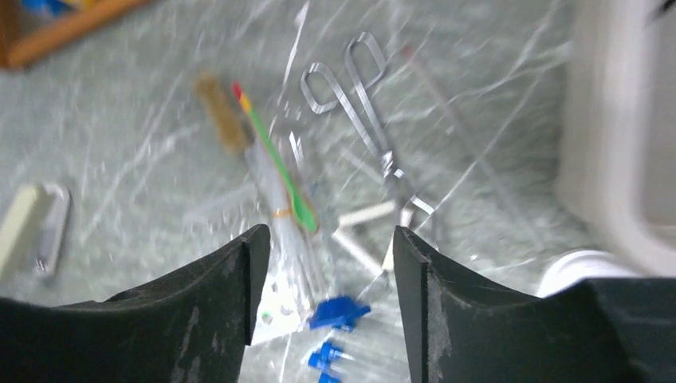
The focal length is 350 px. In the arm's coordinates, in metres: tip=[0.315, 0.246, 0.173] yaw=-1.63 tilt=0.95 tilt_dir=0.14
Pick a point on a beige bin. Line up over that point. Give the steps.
Beige bin: pixel (615, 183)
Spot straight below the gripper: (387, 221)
Gap right in the picture ≈ 0.175 m
Gap up in the picture ≈ 0.030 m
Picture right, in the arm's axes = (cos(yaw), sin(yaw)) = (cos(-1.63), sin(-1.63)) = (-0.059, -0.998)
Picture up, in the arm's axes = (-sin(yaw), cos(yaw)) = (0.998, -0.059)
Move = gap right * picture right + gap up * picture up = 0.175 * (-0.059, -0.998) + 0.030 * (0.998, -0.059) = (0.020, -0.176) m
New position = tip + move = (0.315, 0.246) + (0.020, -0.176) = (0.335, 0.070) m
Distance to move = sqrt(0.020^2 + (-0.176)^2) = 0.177 m
Lined up before moving (within 0.02 m)? 0.177 >= 0.02, so no
